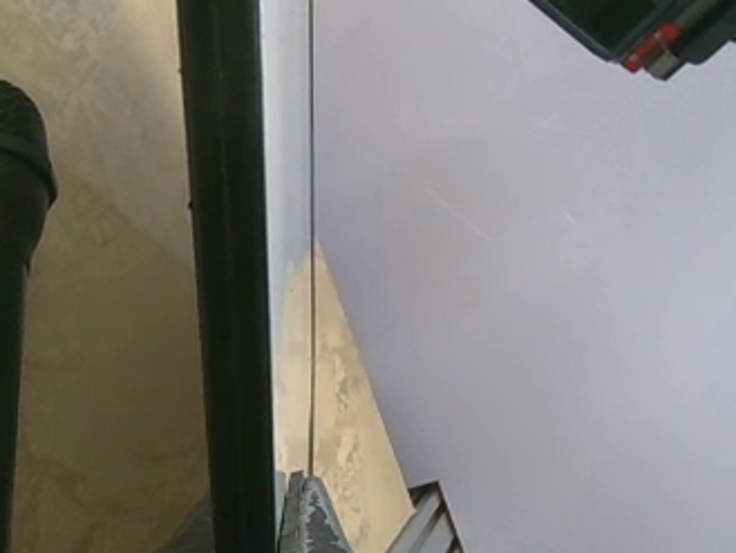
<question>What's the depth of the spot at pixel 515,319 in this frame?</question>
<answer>0.656 m</answer>
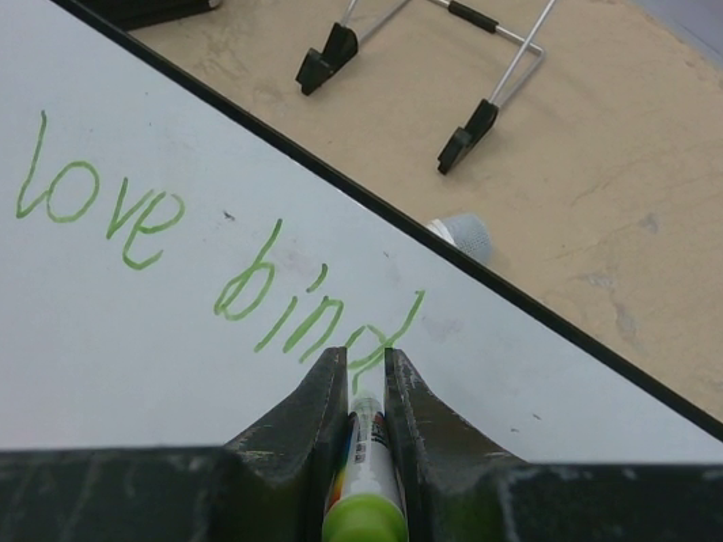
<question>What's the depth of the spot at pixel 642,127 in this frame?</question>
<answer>0.465 m</answer>
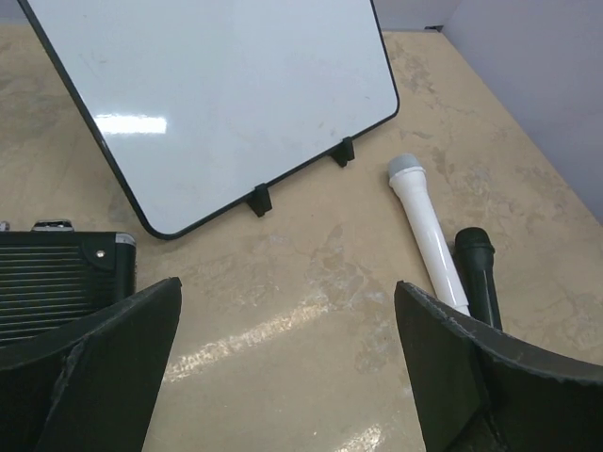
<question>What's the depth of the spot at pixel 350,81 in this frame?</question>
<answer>0.490 m</answer>
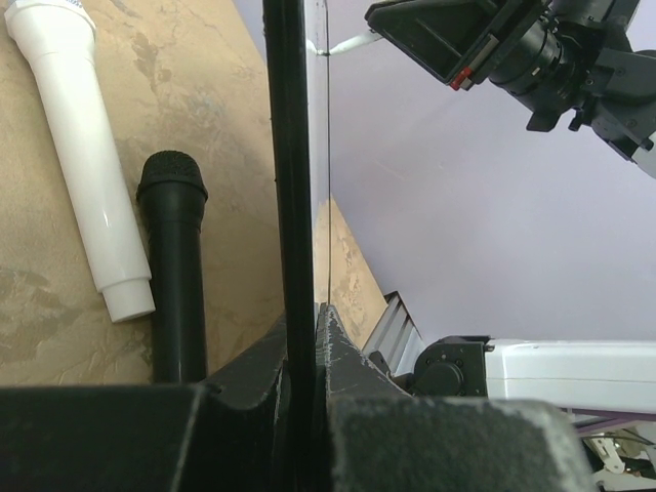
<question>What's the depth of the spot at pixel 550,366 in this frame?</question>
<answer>0.340 m</answer>
